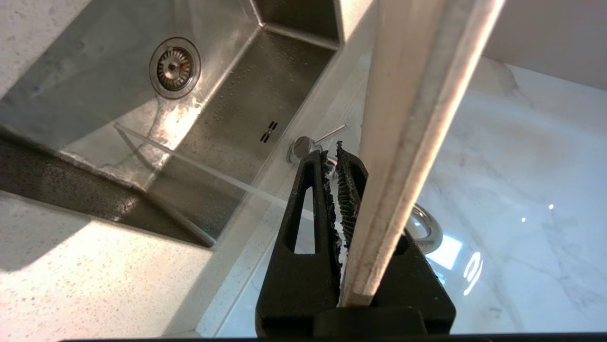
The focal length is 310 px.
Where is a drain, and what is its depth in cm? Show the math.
Location: (176, 57)
Edges: (174, 37), (174, 98)
Size in the image = 98 − 37 = 61 px
True size ≈ 11.3 cm
Distance = focal length × true size / size in the image = 310 × 11.3 / 61 = 57.4 cm
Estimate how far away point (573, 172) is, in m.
0.577
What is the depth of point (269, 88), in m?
0.667
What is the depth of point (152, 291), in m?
0.442
